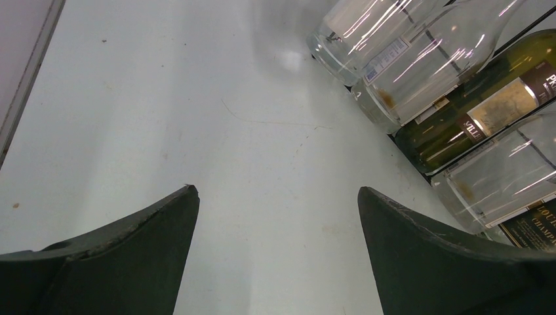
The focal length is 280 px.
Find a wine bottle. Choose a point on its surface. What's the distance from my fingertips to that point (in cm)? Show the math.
Where the fingertips would meet: pixel (275, 191), depth ≈ 14.9 cm
Wine bottle: pixel (495, 98), depth ≈ 31.6 cm
Forward = object depth - fingertip depth = 31.6 - 14.9 = 16.7 cm
Right of the fingertips ≈ 24.6 cm
Down from the fingertips ≈ -8.5 cm
Straight-line distance = sqrt(forward^2 + right^2 + down^2) = sqrt(16.7^2 + 24.6^2 + (-8.5)^2) = 30.9 cm
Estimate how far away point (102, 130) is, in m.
0.348
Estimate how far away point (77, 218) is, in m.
0.317
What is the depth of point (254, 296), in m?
0.332
